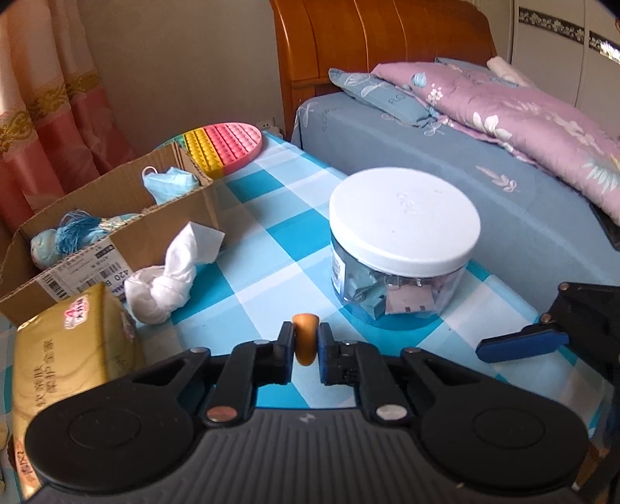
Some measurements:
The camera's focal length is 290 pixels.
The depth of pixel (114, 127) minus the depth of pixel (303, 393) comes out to 56 centimeters.
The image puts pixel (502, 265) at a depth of 52 centimeters.
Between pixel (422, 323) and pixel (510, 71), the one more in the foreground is pixel (422, 323).
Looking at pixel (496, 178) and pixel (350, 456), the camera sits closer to pixel (350, 456).
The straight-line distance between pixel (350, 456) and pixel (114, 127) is 105 centimeters.
